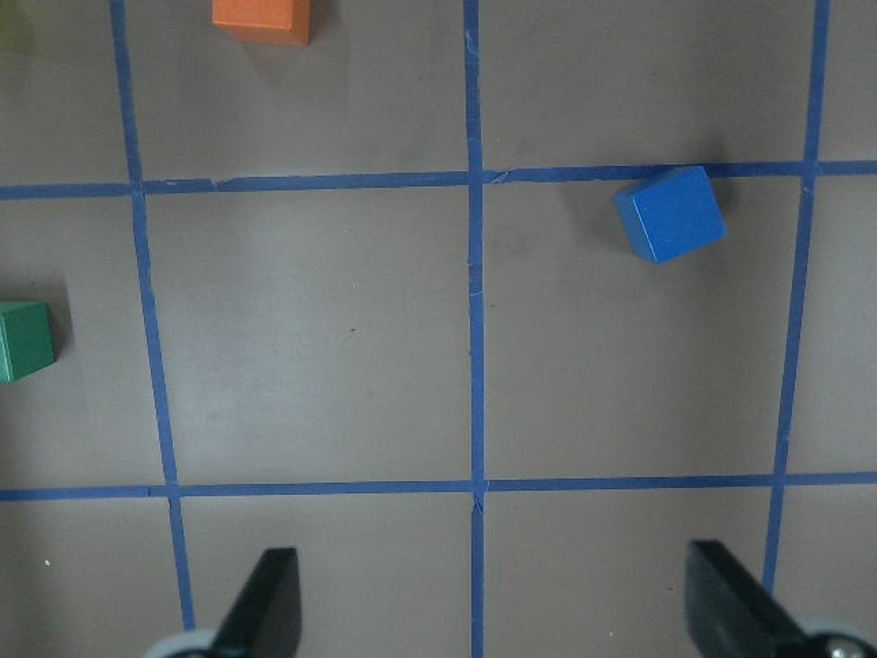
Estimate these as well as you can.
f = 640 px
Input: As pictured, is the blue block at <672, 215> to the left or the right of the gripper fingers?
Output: Right
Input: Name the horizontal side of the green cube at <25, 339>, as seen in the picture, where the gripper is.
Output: Right
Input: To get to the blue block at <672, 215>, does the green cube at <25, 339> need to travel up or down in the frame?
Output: Up
